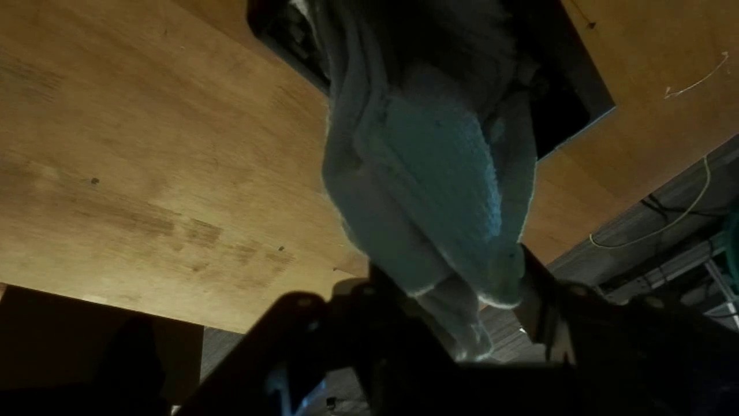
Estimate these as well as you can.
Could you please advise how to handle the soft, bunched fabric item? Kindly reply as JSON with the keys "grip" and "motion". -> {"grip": "pinch several folds together firmly", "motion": "lift slowly so that it does not snag or drag"}
is the spot at (670, 260) nearer to camera compared to the cloth at (427, 162)
Yes or no? -> no
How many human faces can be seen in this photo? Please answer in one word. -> Zero
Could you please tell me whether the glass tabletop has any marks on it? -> It's wooden, not glass, with some marks.
What depth does the camera see the spot at (387, 238) at in centimeters? -> 14.3
